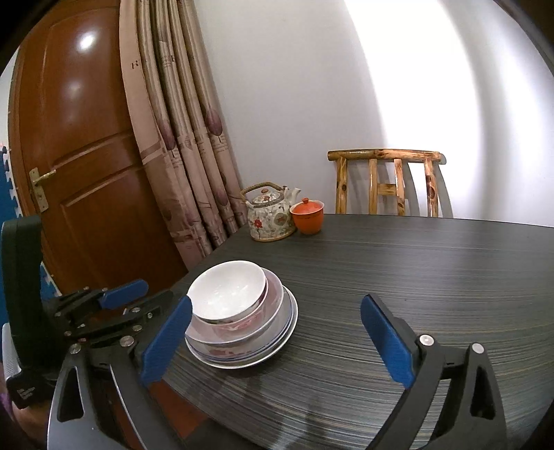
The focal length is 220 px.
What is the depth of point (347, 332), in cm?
27.4
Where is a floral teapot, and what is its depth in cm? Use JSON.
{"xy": [270, 217], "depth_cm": 54.0}
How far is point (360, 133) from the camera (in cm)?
64.5
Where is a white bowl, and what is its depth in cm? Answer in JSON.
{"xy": [224, 293], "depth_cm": 28.8}
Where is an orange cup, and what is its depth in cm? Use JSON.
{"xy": [306, 213], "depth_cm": 50.8}
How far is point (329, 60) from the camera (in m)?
0.548
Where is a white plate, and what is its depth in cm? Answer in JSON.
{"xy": [237, 364], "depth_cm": 23.3}
